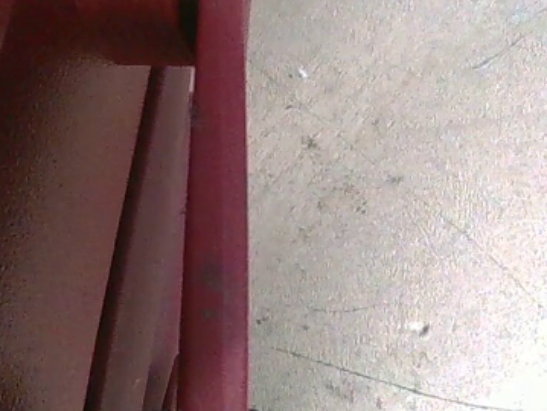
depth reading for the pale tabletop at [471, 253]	156 millimetres
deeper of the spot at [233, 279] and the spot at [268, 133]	The spot at [268, 133]
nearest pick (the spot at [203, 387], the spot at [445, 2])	The spot at [203, 387]
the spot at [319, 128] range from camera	166 millimetres
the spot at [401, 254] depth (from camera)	157 millimetres
